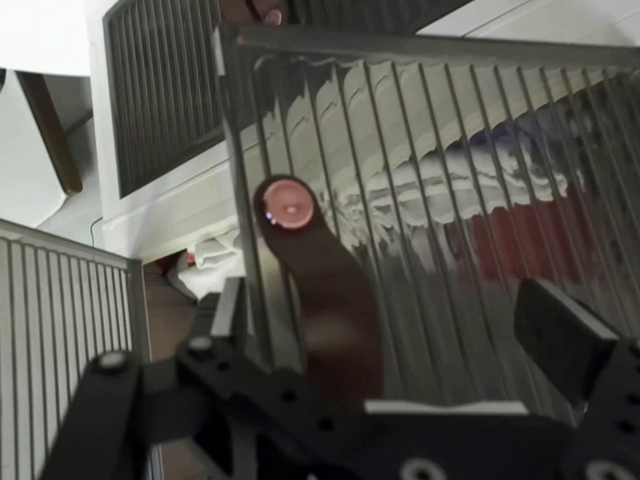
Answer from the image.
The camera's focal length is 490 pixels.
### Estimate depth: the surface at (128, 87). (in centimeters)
44.1 centimeters

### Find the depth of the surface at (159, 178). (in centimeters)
40.2 centimeters

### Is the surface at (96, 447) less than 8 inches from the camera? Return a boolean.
true

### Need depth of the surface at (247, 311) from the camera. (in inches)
5.6 inches

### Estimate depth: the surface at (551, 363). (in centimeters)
14.5 centimeters

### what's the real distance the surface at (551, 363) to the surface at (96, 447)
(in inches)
4.8 inches

